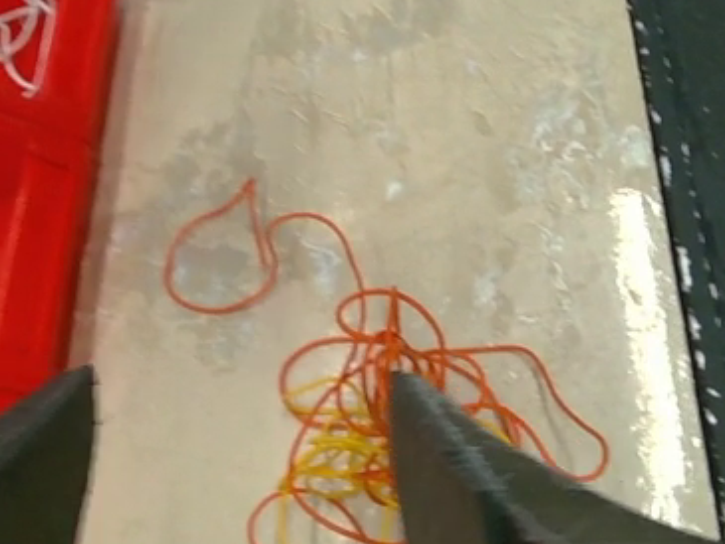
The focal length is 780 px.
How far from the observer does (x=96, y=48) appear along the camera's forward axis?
36.8 cm

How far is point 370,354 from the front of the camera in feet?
1.057

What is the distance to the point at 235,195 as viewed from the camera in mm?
361

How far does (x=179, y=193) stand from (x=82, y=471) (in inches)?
9.60

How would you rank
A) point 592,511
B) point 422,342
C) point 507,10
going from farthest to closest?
point 507,10, point 422,342, point 592,511

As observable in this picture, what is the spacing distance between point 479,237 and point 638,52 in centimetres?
11.0

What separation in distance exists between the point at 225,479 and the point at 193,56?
8.50 inches

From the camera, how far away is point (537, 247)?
32.8cm

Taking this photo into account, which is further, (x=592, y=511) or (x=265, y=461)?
(x=265, y=461)

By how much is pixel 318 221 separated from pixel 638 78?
152 millimetres

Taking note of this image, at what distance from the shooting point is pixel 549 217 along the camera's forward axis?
332mm

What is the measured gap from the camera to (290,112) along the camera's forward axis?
1.221 ft

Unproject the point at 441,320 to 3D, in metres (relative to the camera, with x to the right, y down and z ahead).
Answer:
(0.032, 0.020, 0.323)

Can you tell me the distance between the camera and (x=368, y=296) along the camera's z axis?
1.089ft

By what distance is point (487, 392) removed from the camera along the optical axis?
1.015 feet

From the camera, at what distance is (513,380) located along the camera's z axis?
0.310m

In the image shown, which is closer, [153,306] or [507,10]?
[153,306]

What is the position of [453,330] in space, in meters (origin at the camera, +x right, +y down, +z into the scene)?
(0.036, 0.024, 0.321)

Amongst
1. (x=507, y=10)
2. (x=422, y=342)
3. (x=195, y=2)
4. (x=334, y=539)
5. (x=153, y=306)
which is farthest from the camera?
(x=195, y=2)

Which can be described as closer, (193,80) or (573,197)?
(573,197)

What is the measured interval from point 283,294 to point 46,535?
0.743 feet

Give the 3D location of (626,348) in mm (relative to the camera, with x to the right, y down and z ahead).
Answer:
(100, 29, 307)

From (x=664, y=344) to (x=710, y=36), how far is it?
139 mm
